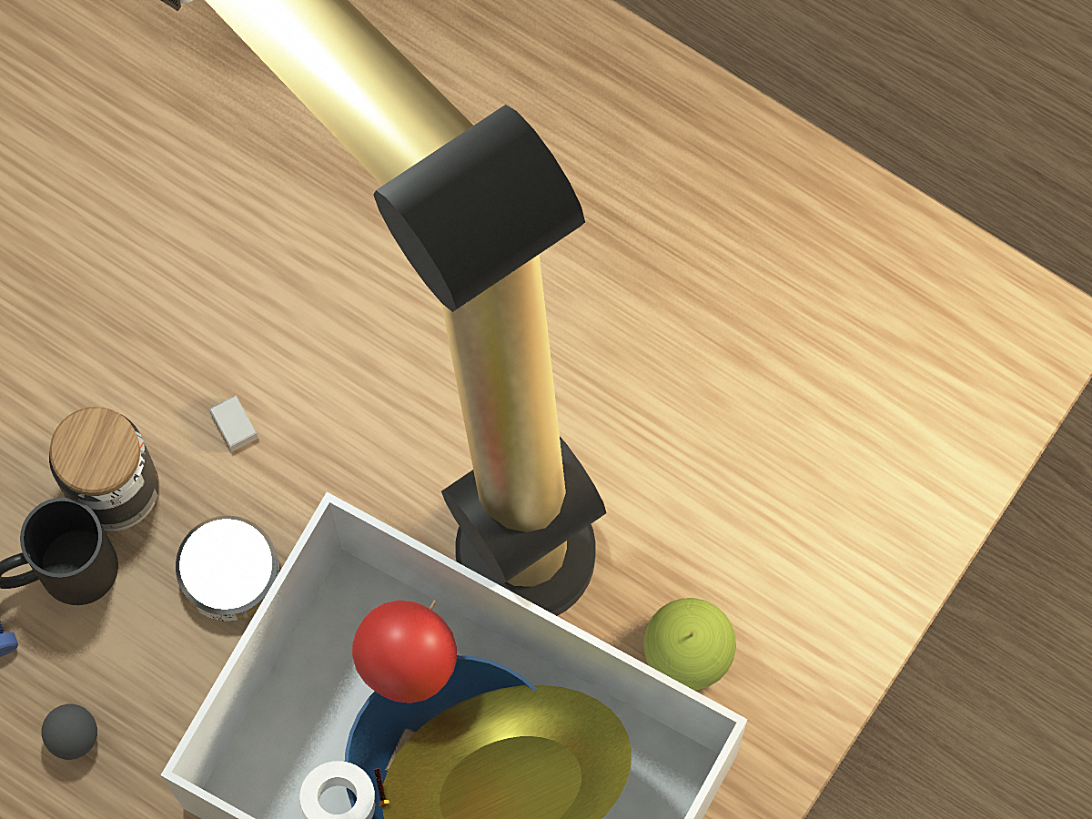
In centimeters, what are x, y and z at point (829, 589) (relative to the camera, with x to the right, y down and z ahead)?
(23.8, 15.1, 290.5)

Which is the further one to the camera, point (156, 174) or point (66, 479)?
point (156, 174)

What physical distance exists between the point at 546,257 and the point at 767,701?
0.430 meters

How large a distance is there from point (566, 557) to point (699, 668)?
0.149 m

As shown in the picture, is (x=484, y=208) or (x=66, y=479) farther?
(x=66, y=479)

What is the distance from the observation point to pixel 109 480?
279.8 centimetres

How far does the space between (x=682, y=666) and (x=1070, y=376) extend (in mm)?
433

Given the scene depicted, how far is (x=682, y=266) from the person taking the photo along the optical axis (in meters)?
2.981

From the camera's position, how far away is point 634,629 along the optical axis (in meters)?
2.896

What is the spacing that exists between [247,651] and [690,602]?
37.2 centimetres

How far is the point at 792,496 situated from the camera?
2926 millimetres

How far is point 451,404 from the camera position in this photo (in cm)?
294.8

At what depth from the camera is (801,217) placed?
2.992 metres

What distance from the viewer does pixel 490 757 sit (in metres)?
2.777

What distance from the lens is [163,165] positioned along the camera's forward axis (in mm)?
3006

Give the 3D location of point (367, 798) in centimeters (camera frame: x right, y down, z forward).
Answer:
(-14.3, 31.1, 275.8)

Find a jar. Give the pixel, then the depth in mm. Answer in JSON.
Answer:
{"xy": [105, 466], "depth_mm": 2801}

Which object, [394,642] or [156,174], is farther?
[156,174]
